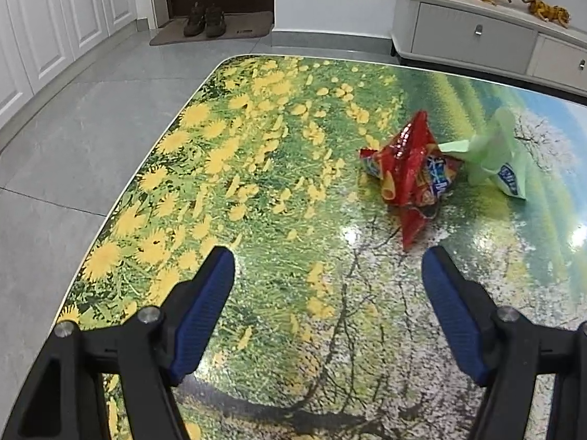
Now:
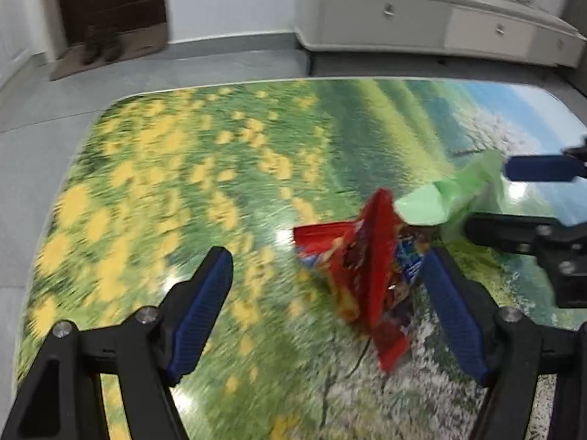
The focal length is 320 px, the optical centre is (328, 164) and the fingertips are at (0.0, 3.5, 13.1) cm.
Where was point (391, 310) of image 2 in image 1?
[418, 207]
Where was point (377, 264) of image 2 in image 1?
[412, 159]
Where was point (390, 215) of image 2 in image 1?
[425, 127]
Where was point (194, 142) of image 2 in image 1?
[298, 91]
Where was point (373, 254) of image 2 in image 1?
[410, 152]
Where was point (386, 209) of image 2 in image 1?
[422, 124]
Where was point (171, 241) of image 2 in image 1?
[272, 145]
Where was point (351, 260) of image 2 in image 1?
[395, 152]
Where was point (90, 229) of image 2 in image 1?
[208, 130]
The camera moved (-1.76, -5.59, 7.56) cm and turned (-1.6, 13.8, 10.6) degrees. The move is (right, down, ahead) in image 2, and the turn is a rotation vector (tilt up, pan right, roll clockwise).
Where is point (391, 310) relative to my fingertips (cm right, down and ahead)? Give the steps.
Same point in image 1: (418, 207)
Lens distortion: too large to triangulate
Estimated depth ≈ 14.3 cm
Right of the camera ≈ 3.1 cm
Down from the camera ≈ 7.1 cm
From the fingertips = (right, down, depth) - fingertips = (3.1, 7.1, 14.3) - (0.0, 3.5, 13.1) = (3.1, 3.6, 1.2) cm
Is that point where the fingertips would close? no
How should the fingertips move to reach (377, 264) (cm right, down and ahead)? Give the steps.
Same point in image 1: (412, 159)
Lens distortion: small
Without the rotation = (412, 159) rotated by (1.6, -13.8, -10.6) degrees = (330, 142)
Shift in y = 142 - 264 = -122 px
Pixels from centre = 142 - 164 = -22 px
Depth = (focal length * move down - pixels from centre * move ahead) / shift = (320 * (-5.59) - (-22) * 7.56) / (-122) = (-1788.8 - (-166.32)) / (-122) = -1622.48 / (-122) = 13.3 cm
Right of the camera ≈ 2.1 cm
Down from the camera ≈ 4.3 cm
From the fingertips = (right, down, depth) - fingertips = (2.1, 4.3, 13.3) - (0.0, 3.5, 13.1) = (2.1, 0.8, 0.2) cm
Is that point where the fingertips would close? maybe
